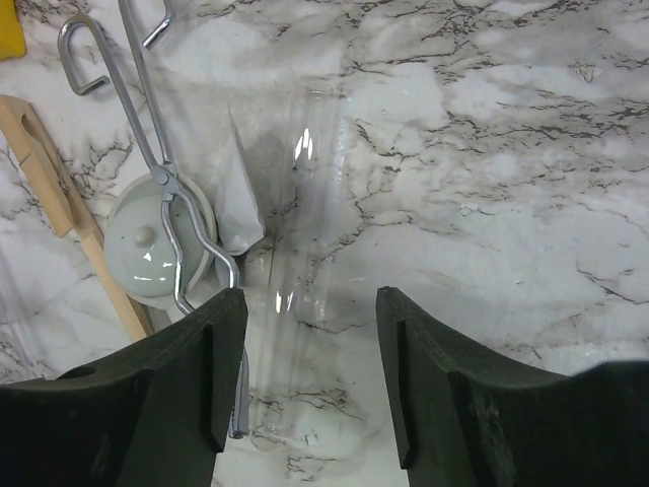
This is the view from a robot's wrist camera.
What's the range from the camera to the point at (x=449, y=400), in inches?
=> 2.6 in
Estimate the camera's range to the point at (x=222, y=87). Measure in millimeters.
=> 200 mm
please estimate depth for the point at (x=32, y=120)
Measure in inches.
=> 9.0 in
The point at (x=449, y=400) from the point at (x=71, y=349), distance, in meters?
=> 0.259 m
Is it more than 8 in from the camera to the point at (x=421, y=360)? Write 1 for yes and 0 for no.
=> 0
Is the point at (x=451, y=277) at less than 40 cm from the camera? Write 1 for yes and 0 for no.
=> 1
